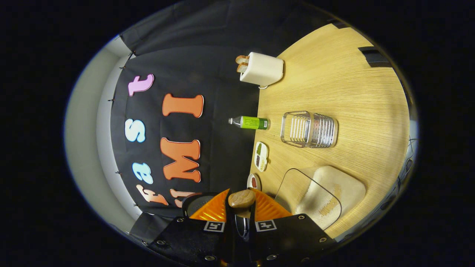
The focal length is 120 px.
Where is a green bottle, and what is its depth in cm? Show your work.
Pixel: (250, 122)
Edge pixels: (228, 120), (268, 124)
Apparent size = √((268 − 228)² + (124 − 120)²) = 40 px
Actual size ≈ 19.4 cm
Distance from the camera = focal length × actual size ÷ apparent size = 120 × 19.4 ÷ 40 = 58.2 cm
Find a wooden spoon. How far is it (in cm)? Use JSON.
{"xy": [241, 199], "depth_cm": 10.4}
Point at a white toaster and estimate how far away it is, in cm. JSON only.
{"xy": [261, 68], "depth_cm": 37.7}
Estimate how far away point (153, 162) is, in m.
0.745
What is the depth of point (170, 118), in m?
0.721
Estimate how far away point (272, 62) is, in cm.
36.9
